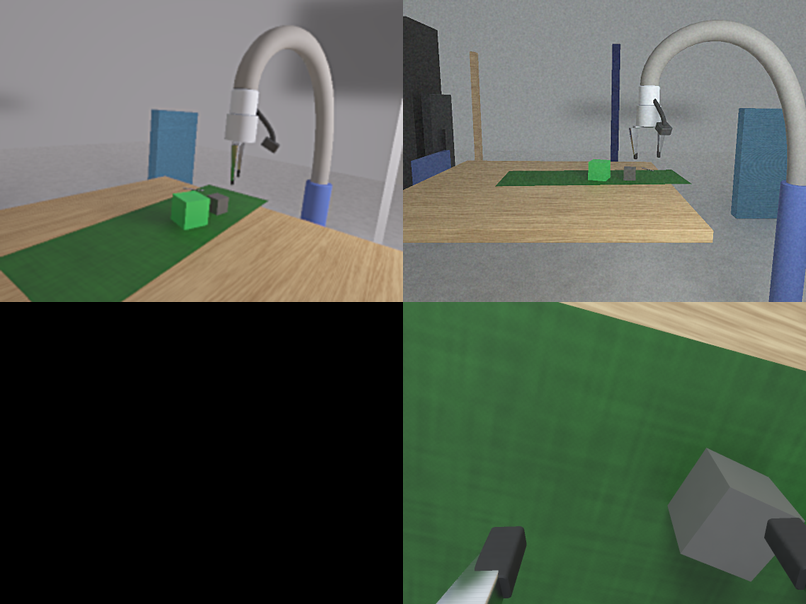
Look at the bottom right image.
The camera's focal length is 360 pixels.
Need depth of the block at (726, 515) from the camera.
15.0 cm
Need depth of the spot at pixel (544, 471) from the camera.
18.5 cm
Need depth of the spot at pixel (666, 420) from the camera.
17.3 cm
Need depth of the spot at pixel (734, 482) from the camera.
15.2 cm
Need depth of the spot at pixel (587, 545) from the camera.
20.6 cm
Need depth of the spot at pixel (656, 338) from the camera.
15.7 cm
